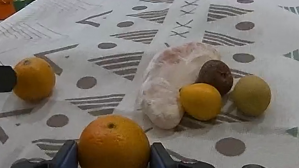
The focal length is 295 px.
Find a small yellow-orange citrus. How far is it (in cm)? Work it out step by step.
Pixel: (200, 101)
Opposite edges: (179, 102), (222, 102)
Span in pixels = 222 - 179 = 43 px
Actual span: about 2.9 cm
Depth = focal length * actual span / span in pixels = 295 * 2.9 / 43 = 19.9 cm
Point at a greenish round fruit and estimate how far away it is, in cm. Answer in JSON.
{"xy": [251, 94], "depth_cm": 17.5}
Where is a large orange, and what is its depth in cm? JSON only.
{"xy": [114, 151], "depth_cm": 12.6}
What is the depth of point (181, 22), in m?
0.296
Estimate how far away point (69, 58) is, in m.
0.280
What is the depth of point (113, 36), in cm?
30.1
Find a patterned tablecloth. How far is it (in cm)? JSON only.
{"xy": [185, 7], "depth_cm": 31.8}
